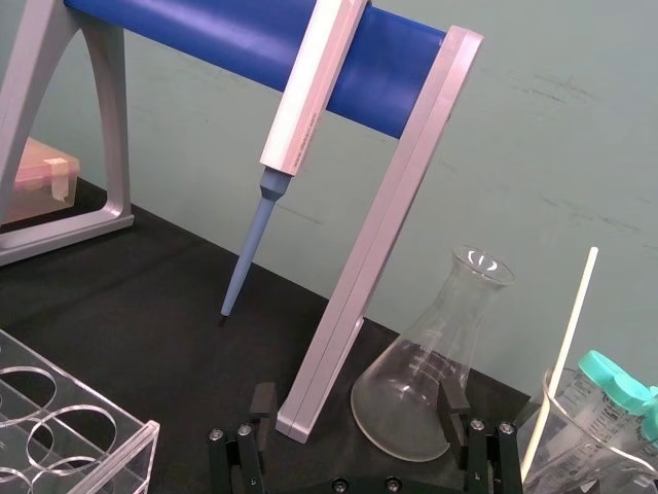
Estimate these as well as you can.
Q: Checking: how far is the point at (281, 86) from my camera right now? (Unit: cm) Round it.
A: Its depth is about 26 cm.
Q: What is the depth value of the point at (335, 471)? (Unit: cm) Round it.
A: Looks like 27 cm.
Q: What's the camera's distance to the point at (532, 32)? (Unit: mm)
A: Looks like 526 mm.
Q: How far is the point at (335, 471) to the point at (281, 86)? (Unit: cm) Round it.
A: My estimate is 25 cm.
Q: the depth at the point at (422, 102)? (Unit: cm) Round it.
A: Roughly 24 cm.
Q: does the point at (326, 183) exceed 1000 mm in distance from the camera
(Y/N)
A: N.
